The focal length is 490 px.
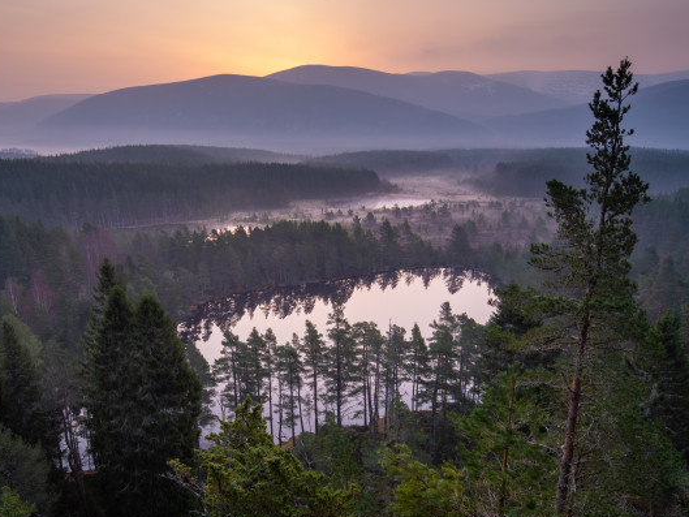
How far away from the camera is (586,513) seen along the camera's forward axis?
39.0ft

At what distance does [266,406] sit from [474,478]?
42944 millimetres

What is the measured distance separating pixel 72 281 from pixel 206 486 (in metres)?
70.7

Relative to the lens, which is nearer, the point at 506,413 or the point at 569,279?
the point at 506,413

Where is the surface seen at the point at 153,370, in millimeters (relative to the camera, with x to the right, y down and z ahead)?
(-8777, 5182, 20979)

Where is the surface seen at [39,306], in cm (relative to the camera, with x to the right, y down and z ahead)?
(-3600, 586, 5358)

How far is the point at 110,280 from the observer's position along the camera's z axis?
23116mm

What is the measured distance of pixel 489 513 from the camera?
28.2 feet

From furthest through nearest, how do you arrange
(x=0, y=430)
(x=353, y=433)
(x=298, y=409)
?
1. (x=298, y=409)
2. (x=353, y=433)
3. (x=0, y=430)

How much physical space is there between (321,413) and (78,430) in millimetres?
21893

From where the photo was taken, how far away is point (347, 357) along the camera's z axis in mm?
41541

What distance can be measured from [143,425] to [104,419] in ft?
8.77

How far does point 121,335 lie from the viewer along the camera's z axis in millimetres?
21562

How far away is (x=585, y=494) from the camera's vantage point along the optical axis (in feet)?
38.5

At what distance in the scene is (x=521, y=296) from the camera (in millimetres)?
12379

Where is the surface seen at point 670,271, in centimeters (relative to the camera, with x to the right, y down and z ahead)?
(3473, 197, 5705)

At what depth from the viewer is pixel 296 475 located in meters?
9.57

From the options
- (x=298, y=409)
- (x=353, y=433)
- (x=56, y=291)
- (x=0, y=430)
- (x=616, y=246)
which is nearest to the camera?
(x=616, y=246)

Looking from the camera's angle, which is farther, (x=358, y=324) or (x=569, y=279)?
(x=358, y=324)

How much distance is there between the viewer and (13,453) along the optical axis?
2049 cm

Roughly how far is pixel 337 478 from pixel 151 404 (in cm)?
1018

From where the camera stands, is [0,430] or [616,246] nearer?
[616,246]

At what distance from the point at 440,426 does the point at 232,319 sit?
42.0 meters
